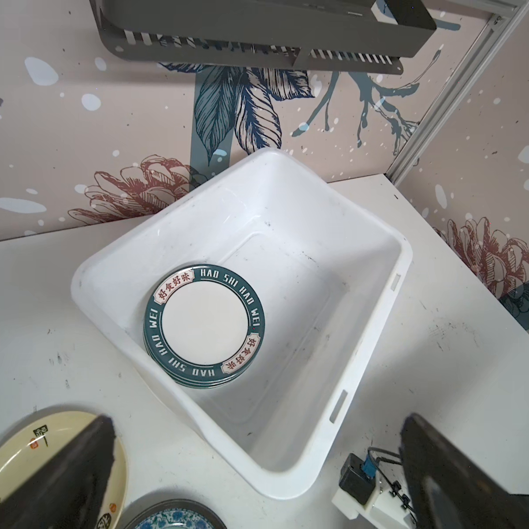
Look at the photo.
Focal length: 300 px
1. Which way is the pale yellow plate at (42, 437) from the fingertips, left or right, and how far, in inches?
9.7 inches left
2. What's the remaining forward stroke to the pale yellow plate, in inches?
About 6.5 inches
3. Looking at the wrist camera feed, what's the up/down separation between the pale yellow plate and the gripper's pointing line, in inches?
9.6 inches down
